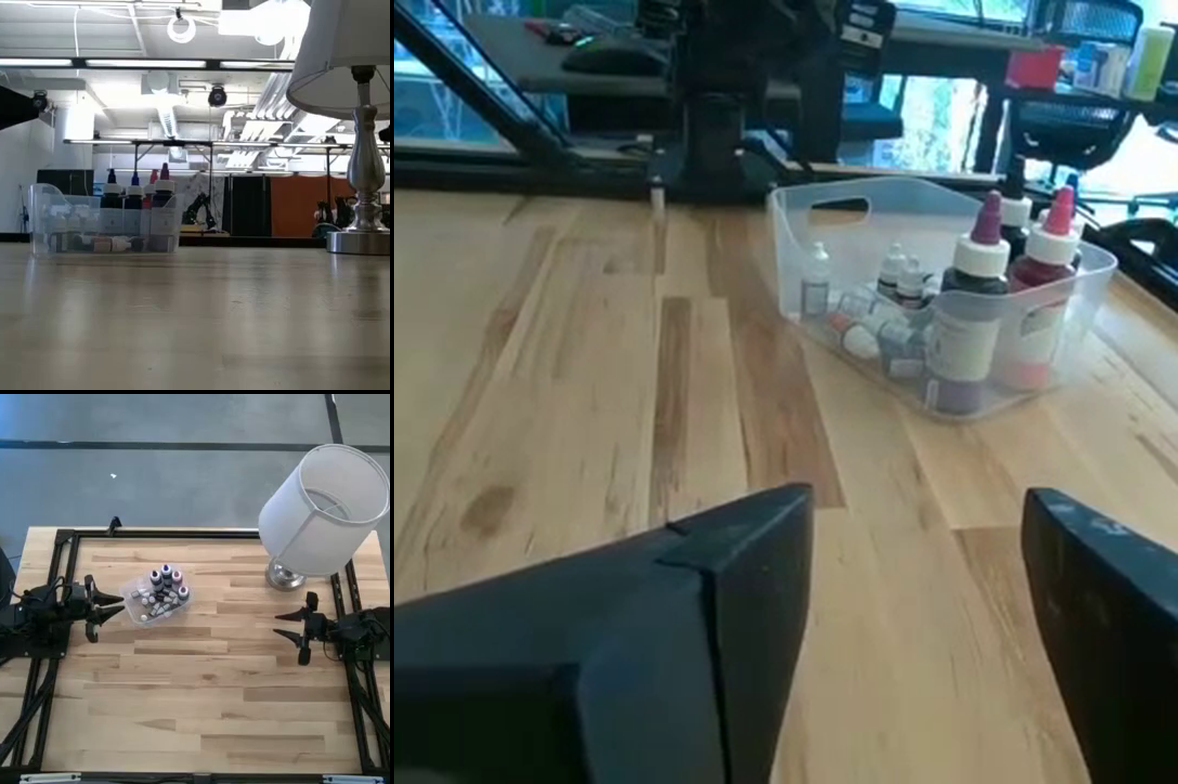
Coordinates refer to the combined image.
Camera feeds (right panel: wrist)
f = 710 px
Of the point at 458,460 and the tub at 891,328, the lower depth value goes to the point at 458,460.
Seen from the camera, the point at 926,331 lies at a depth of 395 mm.
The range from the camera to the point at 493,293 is 489 mm.
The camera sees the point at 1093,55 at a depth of 2229 mm.
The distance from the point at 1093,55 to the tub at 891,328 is 2317 mm.
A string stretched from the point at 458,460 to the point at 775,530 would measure 287 mm.
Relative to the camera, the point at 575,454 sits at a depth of 343 mm.
